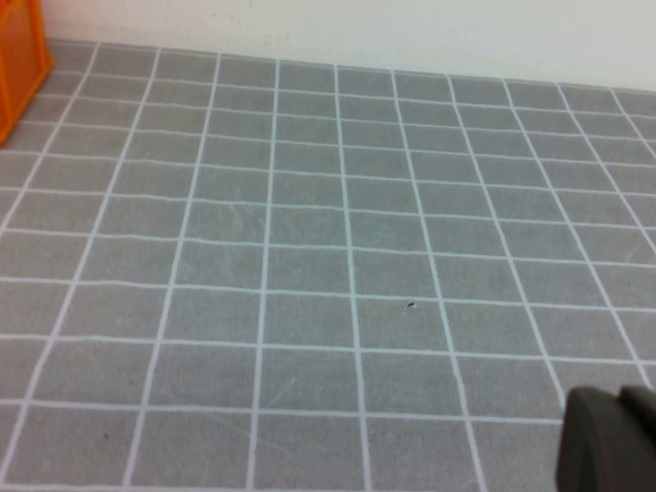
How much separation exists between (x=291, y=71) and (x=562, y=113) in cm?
21.7

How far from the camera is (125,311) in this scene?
34.0 centimetres

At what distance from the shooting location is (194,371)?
12.48 inches

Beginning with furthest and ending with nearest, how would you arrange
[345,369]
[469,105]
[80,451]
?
[469,105] > [345,369] > [80,451]

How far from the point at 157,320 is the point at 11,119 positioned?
0.195 m

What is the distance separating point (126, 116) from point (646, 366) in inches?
14.07

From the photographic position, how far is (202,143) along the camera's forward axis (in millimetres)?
460

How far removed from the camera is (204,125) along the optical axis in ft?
1.565

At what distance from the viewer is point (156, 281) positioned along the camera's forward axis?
35.8 centimetres

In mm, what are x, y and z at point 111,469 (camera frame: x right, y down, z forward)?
(-86, 89, 276)

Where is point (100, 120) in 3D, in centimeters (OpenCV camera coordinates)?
(-15.2, -8.4, 46.7)

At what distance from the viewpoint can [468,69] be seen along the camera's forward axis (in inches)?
22.70

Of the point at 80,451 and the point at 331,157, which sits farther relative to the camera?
the point at 331,157

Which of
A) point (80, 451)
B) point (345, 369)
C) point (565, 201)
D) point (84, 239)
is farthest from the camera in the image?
point (565, 201)

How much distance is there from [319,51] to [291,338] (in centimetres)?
30.5

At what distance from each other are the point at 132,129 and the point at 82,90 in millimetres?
62

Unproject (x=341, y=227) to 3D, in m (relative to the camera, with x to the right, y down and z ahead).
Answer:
(0.008, -0.011, 0.408)

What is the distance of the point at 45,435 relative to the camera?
0.933 feet

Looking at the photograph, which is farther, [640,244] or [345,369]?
[640,244]

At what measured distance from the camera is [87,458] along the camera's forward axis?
0.914ft

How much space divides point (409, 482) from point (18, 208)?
26.1 centimetres

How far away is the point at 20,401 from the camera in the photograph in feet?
0.969

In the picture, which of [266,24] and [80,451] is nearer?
[80,451]
